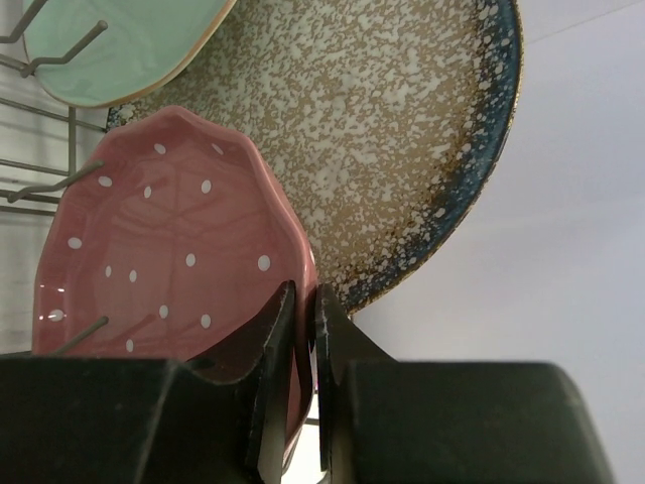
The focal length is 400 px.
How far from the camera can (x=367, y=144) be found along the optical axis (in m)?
0.214

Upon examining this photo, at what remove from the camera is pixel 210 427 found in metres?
0.045

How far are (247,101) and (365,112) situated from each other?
0.270 feet

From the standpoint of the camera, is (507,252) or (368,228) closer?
(368,228)

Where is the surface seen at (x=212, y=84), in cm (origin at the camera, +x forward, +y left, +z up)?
(26.7, 7.5, 11.1)

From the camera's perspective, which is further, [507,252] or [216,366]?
[507,252]

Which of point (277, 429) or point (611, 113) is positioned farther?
point (611, 113)

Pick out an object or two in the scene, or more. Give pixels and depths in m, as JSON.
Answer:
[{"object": "large speckled plate", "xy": [403, 132], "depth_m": 0.206}, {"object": "mint green plate", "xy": [122, 45], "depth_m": 0.221}, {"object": "pink dotted plate", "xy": [172, 243], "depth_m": 0.195}]

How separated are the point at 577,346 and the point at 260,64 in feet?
1.702

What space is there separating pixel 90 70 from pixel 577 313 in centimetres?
58.2

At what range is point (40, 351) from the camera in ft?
0.727

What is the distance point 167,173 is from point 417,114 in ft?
0.433

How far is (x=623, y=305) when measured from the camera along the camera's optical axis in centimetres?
48.9

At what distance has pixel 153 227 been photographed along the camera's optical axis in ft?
0.669

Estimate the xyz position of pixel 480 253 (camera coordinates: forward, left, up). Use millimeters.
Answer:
(577, -231, -8)

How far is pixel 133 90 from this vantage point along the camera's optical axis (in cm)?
21.0

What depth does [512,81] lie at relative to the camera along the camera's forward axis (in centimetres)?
17.4

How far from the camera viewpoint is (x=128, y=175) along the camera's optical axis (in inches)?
8.46
